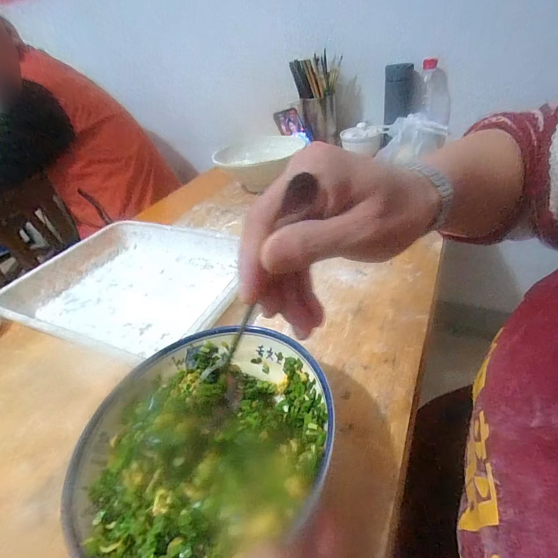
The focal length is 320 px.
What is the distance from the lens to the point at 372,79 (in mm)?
884

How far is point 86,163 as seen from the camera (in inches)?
40.09

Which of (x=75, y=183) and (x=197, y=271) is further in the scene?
(x=75, y=183)

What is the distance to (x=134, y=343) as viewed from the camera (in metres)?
0.416

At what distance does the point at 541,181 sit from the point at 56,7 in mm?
1390

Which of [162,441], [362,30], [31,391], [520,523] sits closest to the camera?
[520,523]

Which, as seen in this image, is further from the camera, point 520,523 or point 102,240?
point 102,240

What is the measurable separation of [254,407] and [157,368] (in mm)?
101

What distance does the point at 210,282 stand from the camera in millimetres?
495

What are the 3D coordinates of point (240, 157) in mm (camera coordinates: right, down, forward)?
(-99, -331, 871)

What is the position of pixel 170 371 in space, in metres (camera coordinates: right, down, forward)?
(-0.099, 0.086, 0.309)

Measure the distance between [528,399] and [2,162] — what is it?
132.3 cm

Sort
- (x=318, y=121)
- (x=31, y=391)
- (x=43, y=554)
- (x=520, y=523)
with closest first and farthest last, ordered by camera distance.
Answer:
(x=520, y=523) < (x=43, y=554) < (x=31, y=391) < (x=318, y=121)

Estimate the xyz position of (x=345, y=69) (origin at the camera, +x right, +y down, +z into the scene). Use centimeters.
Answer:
(19.5, -60.2, 88.5)

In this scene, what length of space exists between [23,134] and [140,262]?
70.8 centimetres

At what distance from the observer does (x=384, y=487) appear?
24.6 cm

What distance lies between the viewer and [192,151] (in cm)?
153.4

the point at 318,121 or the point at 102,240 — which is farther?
the point at 318,121

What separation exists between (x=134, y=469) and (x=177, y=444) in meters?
0.028

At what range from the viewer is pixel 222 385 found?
28.4 cm

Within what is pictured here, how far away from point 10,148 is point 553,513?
4.272ft

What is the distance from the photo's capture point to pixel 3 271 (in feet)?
6.771

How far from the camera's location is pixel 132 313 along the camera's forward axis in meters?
0.462
